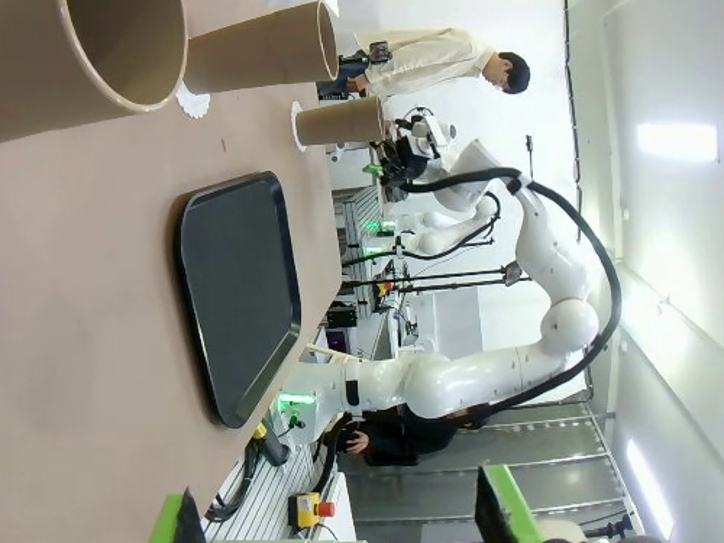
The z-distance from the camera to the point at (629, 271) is 364.3 centimeters.
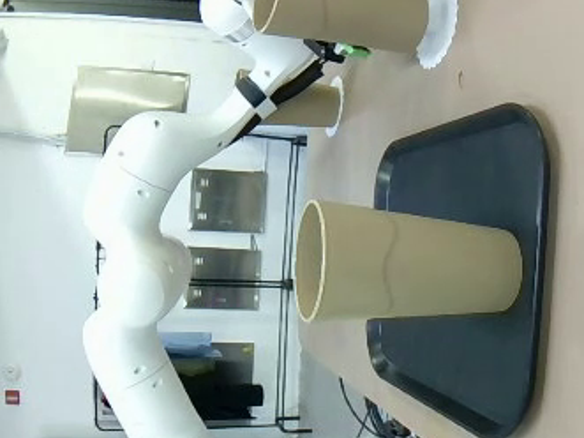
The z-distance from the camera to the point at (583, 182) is 39.6 centimeters.
